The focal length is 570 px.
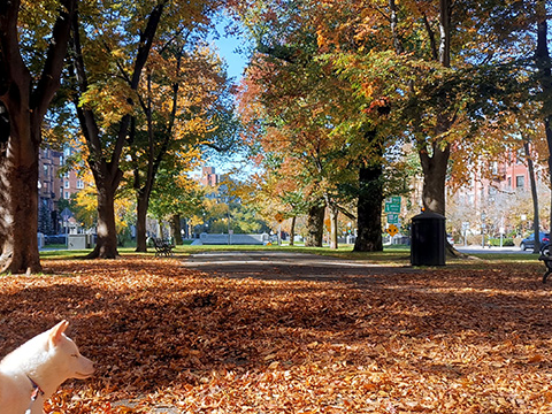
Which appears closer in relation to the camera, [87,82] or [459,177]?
[87,82]

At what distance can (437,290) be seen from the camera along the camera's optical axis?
12163mm

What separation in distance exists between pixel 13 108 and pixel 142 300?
6.22 m

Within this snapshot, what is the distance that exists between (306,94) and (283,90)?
1455 mm

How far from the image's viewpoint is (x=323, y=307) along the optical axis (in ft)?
29.9

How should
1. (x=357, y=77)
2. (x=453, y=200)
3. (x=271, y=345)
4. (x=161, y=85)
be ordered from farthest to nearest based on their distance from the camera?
(x=453, y=200) → (x=161, y=85) → (x=357, y=77) → (x=271, y=345)

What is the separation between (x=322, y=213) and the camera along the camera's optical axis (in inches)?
1582

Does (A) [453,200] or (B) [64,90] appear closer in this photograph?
(B) [64,90]

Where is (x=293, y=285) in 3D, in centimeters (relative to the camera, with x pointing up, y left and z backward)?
(-167, -36, -1209)

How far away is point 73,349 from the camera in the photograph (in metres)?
2.47

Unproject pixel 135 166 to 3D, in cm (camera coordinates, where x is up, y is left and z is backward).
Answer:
(187, 652, -2620)

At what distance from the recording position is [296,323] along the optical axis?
25.7ft

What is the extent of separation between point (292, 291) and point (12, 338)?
227 inches

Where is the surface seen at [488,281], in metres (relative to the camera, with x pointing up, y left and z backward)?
(-1.83, -5.11, -14.38)

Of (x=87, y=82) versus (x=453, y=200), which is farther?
(x=453, y=200)

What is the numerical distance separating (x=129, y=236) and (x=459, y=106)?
2065 inches

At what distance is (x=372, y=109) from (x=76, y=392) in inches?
692

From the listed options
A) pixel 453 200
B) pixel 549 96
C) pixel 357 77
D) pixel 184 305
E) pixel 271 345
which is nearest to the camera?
pixel 271 345

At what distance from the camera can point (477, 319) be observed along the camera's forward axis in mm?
8511

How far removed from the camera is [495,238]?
77.2 metres

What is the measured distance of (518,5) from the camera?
56.0ft

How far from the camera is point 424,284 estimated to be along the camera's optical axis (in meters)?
13.3

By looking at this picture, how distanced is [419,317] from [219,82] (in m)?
23.8
